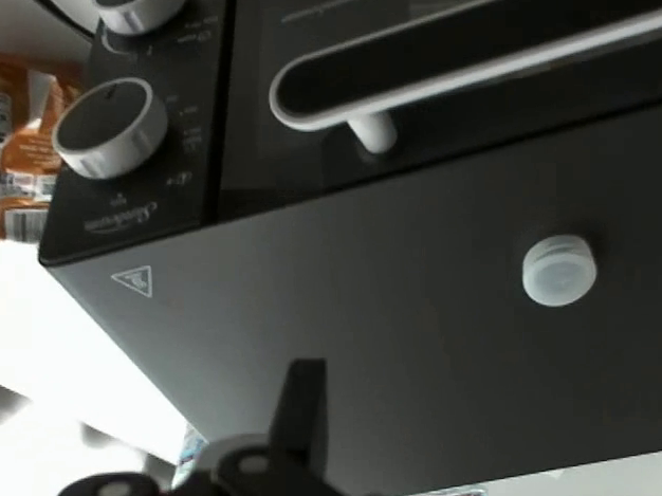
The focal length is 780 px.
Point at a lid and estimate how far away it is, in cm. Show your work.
Location: (561, 272)
Edge pixels: (521, 280), (594, 262)
Size in pixels = √((594 - 521)² + (280 - 262)²) = 75 px
Real size ≈ 2.6 cm
Distance from the camera = focal length · real size / size in pixels = 780 · 2.6 / 75 = 27.0 cm
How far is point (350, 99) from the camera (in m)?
0.232
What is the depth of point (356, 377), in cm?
33.1
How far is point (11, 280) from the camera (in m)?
0.574
